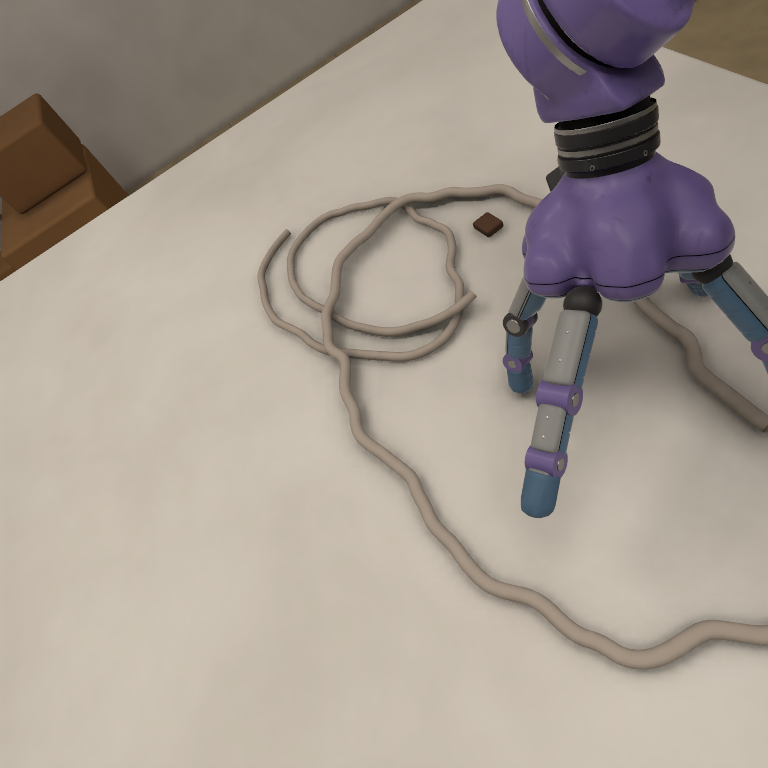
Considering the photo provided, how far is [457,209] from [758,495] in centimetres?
45.4

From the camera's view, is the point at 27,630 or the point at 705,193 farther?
the point at 27,630

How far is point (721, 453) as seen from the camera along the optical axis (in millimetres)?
444

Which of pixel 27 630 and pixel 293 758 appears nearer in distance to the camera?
pixel 293 758

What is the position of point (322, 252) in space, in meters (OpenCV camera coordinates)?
(-0.081, -0.174, 0.764)

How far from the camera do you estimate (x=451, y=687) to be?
42.4 centimetres

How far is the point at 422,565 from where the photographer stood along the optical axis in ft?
1.582

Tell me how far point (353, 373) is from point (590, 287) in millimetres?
313

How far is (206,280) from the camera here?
0.827 metres

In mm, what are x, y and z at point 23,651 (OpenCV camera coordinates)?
(-365, 271, 585)

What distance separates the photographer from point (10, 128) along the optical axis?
2.038m

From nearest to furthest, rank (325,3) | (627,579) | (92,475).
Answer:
(627,579)
(92,475)
(325,3)

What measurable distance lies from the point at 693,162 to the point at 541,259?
0.368 metres

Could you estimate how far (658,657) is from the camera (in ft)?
1.241

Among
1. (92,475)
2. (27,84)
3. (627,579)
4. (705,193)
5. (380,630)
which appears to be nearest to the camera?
(705,193)

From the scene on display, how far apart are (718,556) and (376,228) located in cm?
51.0

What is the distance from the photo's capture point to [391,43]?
101.9cm

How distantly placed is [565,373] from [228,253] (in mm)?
622

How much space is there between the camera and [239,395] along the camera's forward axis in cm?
67.3

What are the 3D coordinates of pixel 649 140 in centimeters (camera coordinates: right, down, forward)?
(15.5, -14.2, 33.7)

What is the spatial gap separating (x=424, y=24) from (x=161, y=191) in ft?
1.802

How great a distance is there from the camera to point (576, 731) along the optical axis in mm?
382

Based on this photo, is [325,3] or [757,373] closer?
[757,373]
